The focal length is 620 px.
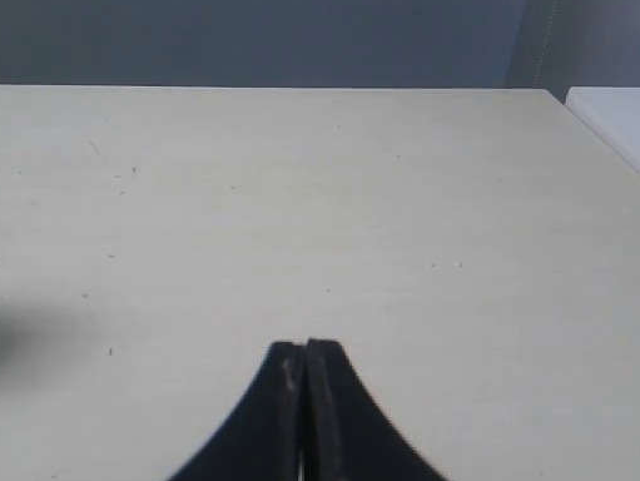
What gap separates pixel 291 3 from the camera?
0.851m

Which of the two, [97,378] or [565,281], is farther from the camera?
[565,281]

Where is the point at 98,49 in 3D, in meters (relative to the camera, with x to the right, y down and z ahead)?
(-0.301, -0.260, 0.831)

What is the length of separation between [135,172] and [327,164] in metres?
0.161

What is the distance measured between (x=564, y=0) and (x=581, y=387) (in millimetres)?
769

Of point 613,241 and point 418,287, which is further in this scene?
point 613,241

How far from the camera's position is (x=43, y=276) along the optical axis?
0.395 m

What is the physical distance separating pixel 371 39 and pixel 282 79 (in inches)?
5.67

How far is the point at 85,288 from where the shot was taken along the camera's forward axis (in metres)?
0.387

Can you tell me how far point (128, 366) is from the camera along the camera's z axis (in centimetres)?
34.0

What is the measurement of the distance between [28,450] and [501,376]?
248 mm

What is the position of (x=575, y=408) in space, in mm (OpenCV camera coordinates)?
(136, 90, 338)

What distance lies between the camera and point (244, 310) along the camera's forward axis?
382 mm

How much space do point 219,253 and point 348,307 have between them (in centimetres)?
10.0

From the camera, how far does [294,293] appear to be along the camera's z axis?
396 millimetres

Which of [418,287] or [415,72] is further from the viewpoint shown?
[415,72]

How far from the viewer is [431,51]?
941mm

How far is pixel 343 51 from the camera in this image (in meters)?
0.910

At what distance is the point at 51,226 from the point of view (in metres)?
0.438

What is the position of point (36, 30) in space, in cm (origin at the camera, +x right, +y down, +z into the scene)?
(-37.2, -27.6, 80.2)

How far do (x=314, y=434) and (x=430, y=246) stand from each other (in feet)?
1.212

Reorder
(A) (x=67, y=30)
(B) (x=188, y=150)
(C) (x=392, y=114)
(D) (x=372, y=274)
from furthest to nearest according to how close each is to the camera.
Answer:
1. (A) (x=67, y=30)
2. (C) (x=392, y=114)
3. (B) (x=188, y=150)
4. (D) (x=372, y=274)

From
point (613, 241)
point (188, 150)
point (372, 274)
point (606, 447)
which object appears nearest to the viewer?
point (606, 447)
